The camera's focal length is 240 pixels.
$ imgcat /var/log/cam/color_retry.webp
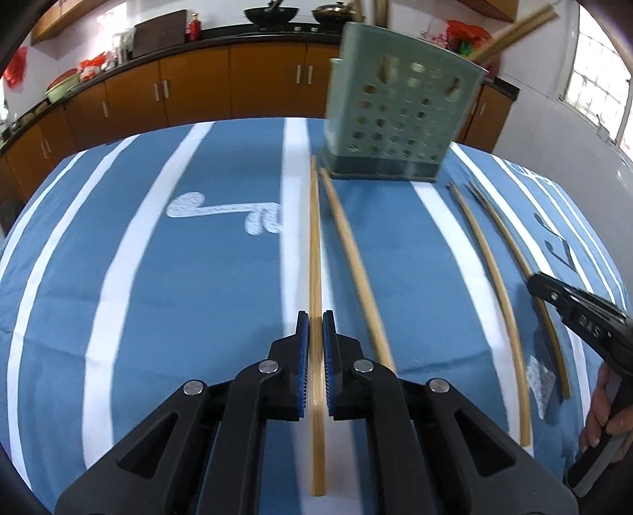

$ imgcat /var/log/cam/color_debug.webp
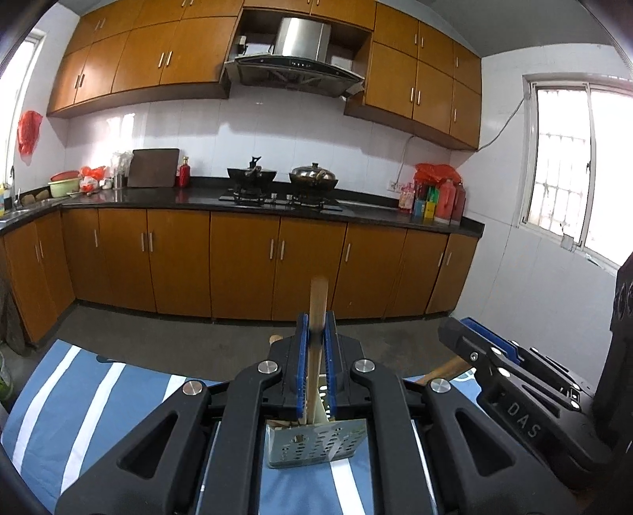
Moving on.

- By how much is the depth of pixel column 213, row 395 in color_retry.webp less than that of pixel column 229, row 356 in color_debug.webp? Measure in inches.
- 44.2 inches.
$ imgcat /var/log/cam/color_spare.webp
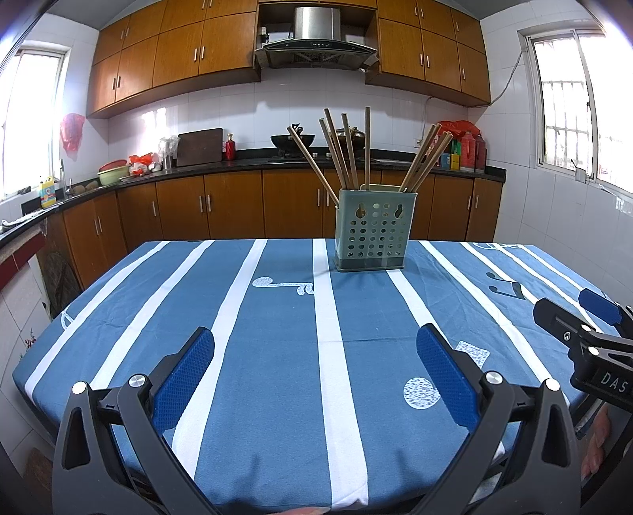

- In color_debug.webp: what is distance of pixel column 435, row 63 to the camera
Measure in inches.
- 49.4 inches.
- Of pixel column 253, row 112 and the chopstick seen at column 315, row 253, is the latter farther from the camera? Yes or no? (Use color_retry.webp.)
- No.
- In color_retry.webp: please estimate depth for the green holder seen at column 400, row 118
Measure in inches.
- 6.9 inches.
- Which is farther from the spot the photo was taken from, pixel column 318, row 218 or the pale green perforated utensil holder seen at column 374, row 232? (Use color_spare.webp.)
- Pixel column 318, row 218.
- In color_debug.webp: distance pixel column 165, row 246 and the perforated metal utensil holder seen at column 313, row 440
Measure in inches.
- 50.8 inches.
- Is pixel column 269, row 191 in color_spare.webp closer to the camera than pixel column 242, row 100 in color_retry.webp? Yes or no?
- No.
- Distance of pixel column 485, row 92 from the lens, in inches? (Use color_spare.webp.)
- 54.8 inches.
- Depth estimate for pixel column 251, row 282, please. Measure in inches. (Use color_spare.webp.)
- 15.1 inches.
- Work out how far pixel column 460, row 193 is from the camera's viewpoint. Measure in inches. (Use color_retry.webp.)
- 8.9 inches.
